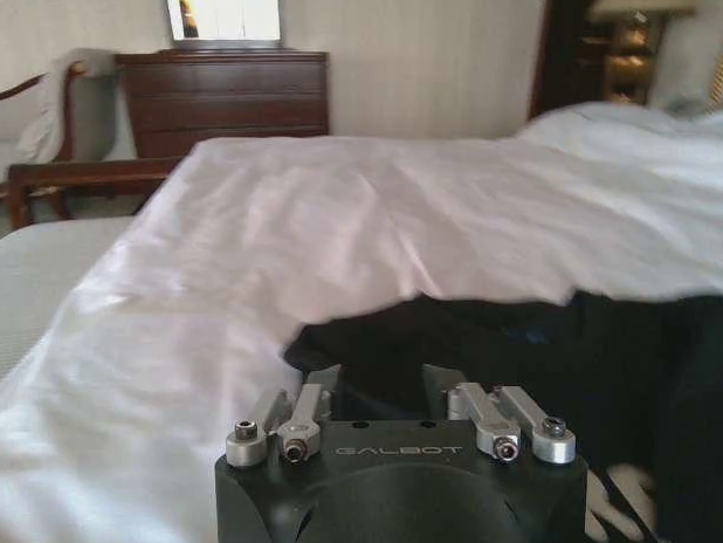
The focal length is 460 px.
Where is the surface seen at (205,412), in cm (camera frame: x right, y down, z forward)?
(-11.1, 10.0, 32.6)

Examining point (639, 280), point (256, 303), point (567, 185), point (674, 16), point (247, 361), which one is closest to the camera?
point (247, 361)

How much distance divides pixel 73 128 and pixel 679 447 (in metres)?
2.758

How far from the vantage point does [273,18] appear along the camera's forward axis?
2.899 meters

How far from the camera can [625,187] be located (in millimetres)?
812

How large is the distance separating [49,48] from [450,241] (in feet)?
10.544

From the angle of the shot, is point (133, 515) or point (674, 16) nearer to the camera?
point (133, 515)

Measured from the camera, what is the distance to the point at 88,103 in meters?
2.426

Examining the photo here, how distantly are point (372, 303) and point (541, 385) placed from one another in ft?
0.586

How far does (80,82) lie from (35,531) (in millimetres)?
2622

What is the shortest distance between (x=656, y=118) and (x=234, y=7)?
2.564 meters

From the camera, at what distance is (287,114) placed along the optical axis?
8.998 feet

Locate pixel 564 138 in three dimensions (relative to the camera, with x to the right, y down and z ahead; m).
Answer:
(0.587, -0.384, 1.335)

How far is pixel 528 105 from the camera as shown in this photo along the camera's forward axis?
11.412 ft

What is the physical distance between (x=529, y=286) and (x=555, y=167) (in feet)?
1.913

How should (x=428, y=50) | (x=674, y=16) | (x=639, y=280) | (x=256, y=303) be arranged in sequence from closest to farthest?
(x=256, y=303)
(x=639, y=280)
(x=674, y=16)
(x=428, y=50)

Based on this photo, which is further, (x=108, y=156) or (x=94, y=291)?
(x=108, y=156)

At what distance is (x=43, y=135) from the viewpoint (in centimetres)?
237.4

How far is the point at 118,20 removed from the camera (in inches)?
109.42

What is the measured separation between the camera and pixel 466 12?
314.1cm

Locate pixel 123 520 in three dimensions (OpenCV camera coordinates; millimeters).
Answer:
(-132, 138, 252)

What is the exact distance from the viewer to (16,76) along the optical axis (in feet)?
9.157

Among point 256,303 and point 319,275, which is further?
point 319,275
